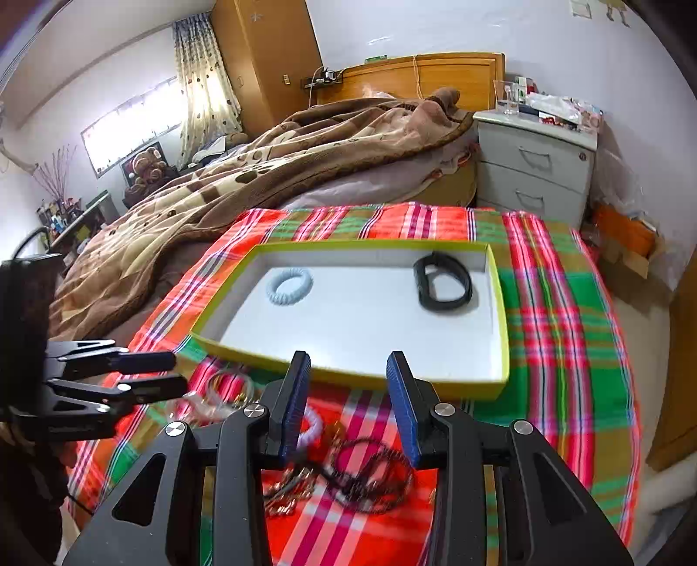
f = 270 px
sensor-to-plaid cloth located at (566, 305) distance: 195 millimetres
the shallow tray located at (349, 375) camera range: 180 millimetres
the white nightstand located at (536, 166) z distance from camera: 572 millimetres
camera proximity the black wristband located at (442, 283) vs pixel (436, 201): the black wristband located at (442, 283)
pixel (372, 66) camera depth: 1175 millimetres
